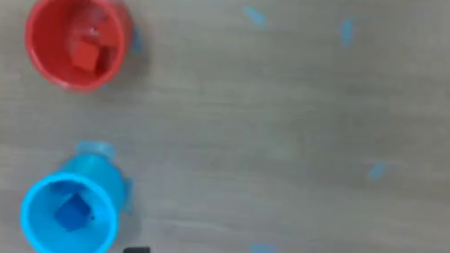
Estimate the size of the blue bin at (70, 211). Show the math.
True span ≈ 9.6 cm
Edge pixels: (52, 175), (105, 251)
Span in the image = √((105 − 52)² + (251 − 175)²) = 93 px
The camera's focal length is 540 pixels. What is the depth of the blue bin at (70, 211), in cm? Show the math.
Depth = focal length × true span ÷ span in the image = 540 × 9.6 ÷ 93 = 55.7 cm
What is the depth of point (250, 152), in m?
0.583
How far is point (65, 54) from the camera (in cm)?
55.4
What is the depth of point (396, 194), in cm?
57.7
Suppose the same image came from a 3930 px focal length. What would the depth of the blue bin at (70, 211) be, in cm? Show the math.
Depth = focal length × true span ÷ span in the image = 3930 × 9.6 ÷ 93 = 405.7 cm
